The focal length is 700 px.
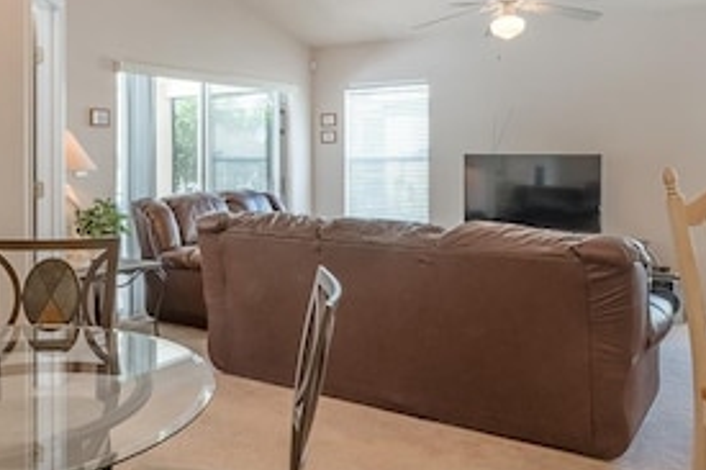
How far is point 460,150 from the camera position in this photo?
6795 mm

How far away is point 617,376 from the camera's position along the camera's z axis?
2980 mm

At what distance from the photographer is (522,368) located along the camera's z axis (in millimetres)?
3122

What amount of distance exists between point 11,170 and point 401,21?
4509 mm

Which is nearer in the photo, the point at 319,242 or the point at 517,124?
the point at 319,242

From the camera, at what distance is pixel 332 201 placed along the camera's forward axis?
7441 mm

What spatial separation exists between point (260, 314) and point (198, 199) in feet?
7.19

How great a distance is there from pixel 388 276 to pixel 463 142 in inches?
146

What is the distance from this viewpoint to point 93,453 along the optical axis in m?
1.35

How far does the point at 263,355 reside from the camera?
3772mm

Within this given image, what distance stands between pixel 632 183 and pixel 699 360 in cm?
473

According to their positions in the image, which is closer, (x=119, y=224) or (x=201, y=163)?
(x=119, y=224)

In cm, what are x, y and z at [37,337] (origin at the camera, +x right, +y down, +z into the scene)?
(-104, 33, 219)

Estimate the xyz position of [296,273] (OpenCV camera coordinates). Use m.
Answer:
(-0.31, 0.18, 3.55)

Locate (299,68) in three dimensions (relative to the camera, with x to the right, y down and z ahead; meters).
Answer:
(-0.60, -1.78, 7.18)

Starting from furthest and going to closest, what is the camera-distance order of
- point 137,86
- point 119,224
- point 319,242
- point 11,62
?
point 137,86 → point 119,224 → point 319,242 → point 11,62

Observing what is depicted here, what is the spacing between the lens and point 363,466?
2868 millimetres

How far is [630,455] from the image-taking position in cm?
314

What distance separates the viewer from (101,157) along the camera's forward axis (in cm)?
499

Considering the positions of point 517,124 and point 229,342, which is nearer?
point 229,342

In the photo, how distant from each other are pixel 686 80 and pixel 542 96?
107cm

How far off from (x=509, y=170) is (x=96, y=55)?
12.0ft

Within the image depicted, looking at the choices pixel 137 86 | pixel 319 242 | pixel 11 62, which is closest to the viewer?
pixel 11 62
